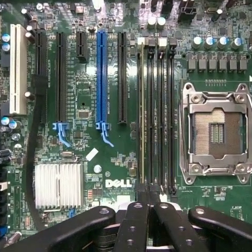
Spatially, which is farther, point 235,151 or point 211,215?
point 235,151

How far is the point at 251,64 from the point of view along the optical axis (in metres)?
0.21

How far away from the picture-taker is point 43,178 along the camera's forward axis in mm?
201

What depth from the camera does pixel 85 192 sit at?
0.21 meters

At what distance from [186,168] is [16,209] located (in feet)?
0.58

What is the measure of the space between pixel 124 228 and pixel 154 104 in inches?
5.57

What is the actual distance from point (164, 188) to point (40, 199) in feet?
0.40

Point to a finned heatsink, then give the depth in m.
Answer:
(58, 184), 0.203 m

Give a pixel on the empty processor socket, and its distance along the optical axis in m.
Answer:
[217,128], 0.204 m

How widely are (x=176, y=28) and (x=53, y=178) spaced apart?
194 mm

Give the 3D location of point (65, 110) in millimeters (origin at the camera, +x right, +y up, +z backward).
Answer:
(-60, 16, -211)

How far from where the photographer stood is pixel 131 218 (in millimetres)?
94

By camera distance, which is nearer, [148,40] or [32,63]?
[148,40]

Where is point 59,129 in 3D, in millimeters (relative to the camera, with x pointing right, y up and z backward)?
(-62, -3, -196)

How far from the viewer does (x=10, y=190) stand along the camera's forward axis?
0.21 meters

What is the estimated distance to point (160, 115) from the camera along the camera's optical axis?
8.14 inches

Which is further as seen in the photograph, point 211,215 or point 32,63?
point 32,63

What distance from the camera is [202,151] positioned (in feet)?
0.67

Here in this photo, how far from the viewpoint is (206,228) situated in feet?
0.31
